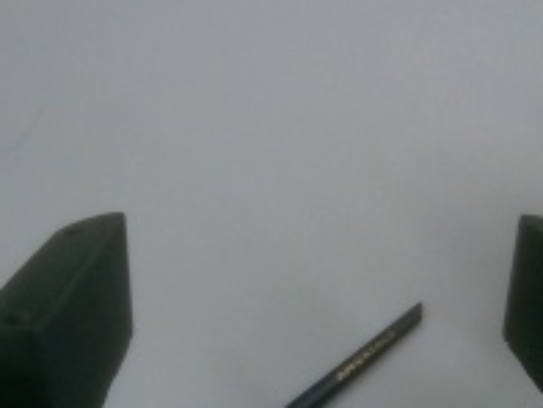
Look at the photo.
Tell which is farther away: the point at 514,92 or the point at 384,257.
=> point at 514,92
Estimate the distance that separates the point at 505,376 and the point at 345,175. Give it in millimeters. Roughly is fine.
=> 90
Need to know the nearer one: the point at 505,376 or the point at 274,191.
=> point at 505,376
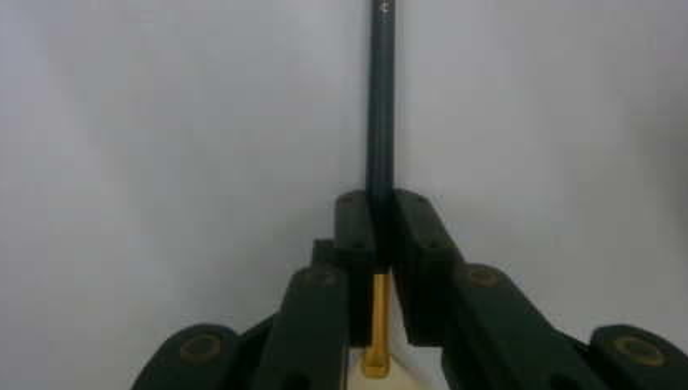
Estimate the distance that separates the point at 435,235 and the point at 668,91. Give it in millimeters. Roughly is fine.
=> 89
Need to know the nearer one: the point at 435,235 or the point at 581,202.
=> point at 435,235
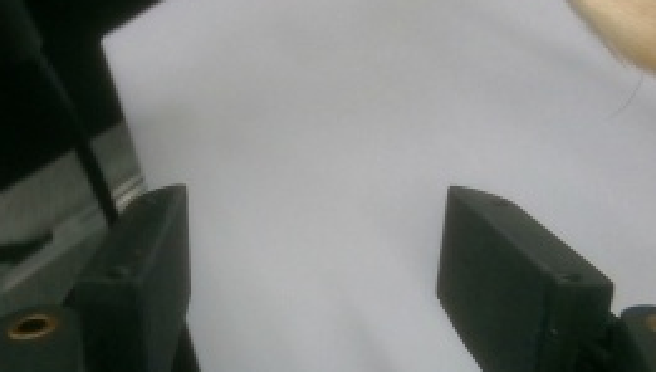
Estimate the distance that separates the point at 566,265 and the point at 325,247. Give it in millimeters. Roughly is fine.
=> 151
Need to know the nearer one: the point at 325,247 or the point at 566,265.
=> point at 566,265
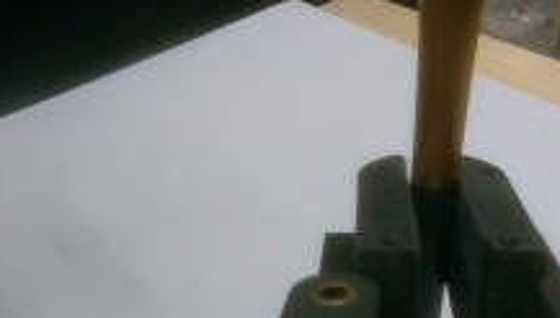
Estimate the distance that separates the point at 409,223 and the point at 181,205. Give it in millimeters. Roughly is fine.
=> 334
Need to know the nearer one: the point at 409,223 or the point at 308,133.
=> point at 409,223
